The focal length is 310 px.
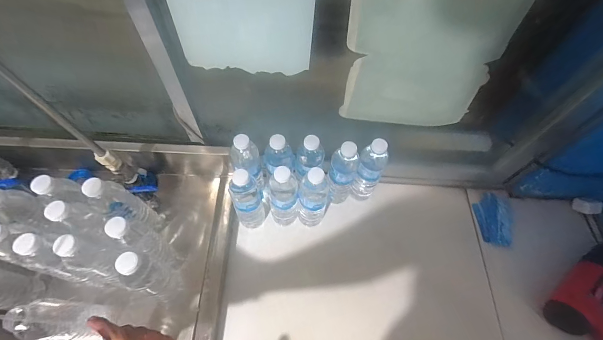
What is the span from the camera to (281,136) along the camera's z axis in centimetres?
61.7

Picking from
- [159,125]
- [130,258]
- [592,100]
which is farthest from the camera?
[159,125]

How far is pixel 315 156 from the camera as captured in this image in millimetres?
642

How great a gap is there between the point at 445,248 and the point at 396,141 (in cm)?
31.2

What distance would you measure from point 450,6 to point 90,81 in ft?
2.088

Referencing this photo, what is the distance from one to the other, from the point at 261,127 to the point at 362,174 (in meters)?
0.241

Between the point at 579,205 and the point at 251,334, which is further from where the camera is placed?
the point at 579,205

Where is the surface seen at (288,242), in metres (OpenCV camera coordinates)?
(-0.030, 0.166, 0.707)

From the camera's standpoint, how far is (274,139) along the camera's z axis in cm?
61.4

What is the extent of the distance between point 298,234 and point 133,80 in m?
0.470

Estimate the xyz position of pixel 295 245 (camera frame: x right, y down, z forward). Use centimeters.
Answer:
(-1.4, 17.1, 70.0)

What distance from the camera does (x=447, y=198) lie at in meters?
0.796

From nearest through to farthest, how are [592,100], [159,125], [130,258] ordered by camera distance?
[130,258]
[592,100]
[159,125]

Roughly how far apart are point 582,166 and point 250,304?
2.588 feet

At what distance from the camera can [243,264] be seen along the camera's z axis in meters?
0.680

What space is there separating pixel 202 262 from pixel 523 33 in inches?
42.44

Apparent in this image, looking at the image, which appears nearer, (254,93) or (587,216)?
(254,93)

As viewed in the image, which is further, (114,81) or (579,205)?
(579,205)

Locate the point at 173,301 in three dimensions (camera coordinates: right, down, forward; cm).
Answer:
(-25.2, 25.8, 60.6)

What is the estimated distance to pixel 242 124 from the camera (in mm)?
642

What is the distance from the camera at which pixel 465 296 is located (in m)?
0.672

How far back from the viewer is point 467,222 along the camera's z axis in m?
0.764

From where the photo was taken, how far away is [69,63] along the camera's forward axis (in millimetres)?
561
